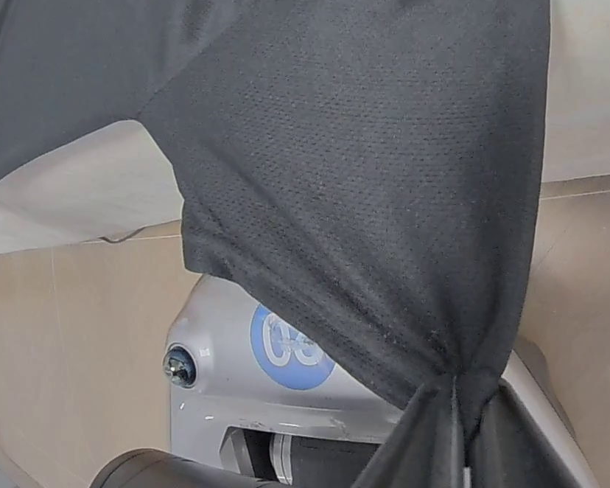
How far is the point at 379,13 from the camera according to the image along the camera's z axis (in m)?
0.12

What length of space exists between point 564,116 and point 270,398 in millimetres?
356

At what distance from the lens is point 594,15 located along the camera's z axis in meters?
0.10

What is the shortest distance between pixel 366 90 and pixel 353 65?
0.035 feet

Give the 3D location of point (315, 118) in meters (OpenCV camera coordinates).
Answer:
(0.002, -0.043, 0.132)

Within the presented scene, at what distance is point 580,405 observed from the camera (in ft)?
1.38

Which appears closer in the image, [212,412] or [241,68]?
[241,68]

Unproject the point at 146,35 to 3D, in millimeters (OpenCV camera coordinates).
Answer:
(-91, -103, 191)

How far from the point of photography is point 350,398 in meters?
0.33

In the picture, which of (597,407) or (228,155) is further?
(597,407)

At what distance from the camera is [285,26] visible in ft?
0.45

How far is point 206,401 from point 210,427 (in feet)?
0.12

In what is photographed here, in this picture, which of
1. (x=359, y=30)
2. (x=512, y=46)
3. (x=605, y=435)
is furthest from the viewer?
(x=605, y=435)

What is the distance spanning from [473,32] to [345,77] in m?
0.05

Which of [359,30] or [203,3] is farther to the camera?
[203,3]

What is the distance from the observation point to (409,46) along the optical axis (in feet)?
0.37

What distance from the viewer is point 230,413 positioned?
0.42 metres

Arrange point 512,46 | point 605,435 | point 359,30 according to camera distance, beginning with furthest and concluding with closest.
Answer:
point 605,435
point 359,30
point 512,46

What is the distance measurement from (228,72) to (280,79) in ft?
0.10

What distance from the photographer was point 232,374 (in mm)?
405

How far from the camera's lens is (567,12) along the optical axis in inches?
3.94

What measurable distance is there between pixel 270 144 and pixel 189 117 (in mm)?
53

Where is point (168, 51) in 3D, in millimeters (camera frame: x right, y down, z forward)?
(-73, -89, 180)
